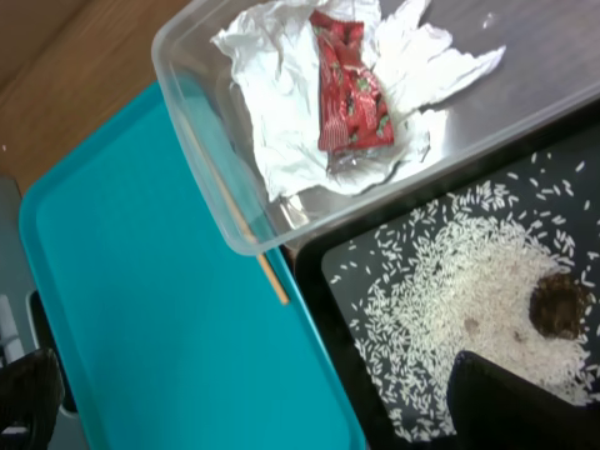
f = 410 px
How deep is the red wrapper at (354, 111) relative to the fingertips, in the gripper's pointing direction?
0.225 metres or so.
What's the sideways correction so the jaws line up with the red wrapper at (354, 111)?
0.071 metres to the right.
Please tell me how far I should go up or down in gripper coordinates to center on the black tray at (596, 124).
It's 0.020 metres up in the gripper's frame.
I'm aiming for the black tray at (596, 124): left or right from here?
I'm going with right.
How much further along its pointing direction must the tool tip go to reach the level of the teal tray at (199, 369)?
The teal tray at (199, 369): 0.232 metres.
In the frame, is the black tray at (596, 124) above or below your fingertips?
The black tray at (596, 124) appears above the fingertips in the frame.
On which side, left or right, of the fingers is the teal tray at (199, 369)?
It's left for the teal tray at (199, 369).
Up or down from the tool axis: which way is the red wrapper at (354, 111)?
Shift up.
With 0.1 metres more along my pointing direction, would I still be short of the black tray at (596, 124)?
yes
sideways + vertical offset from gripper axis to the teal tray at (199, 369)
The gripper should go 0.054 metres to the left and 0.226 metres down.
